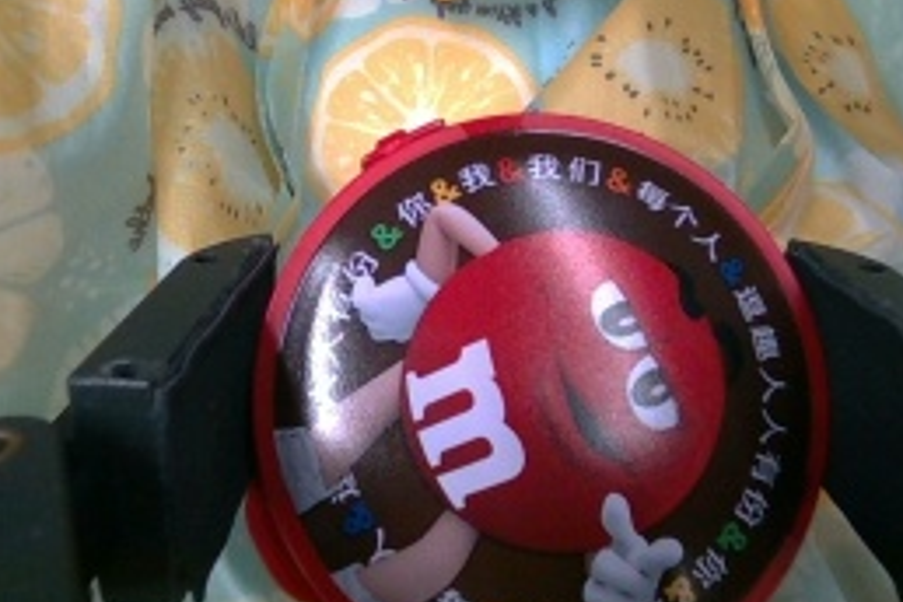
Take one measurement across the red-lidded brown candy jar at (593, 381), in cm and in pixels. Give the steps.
True size ≈ 5.5 cm
Endpoints: (260, 381), (824, 381)
Size in the image = 824 - 260 = 564 px
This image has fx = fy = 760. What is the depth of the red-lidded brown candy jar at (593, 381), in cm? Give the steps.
Depth = focal length · true size / size in the image = 760 · 5.5 / 564 = 7.4 cm
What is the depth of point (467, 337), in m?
0.072
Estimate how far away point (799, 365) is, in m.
0.075
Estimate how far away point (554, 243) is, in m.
0.074
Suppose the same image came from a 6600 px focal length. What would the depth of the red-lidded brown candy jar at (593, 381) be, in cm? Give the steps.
Depth = focal length · true size / size in the image = 6600 · 5.5 / 564 = 64.4 cm
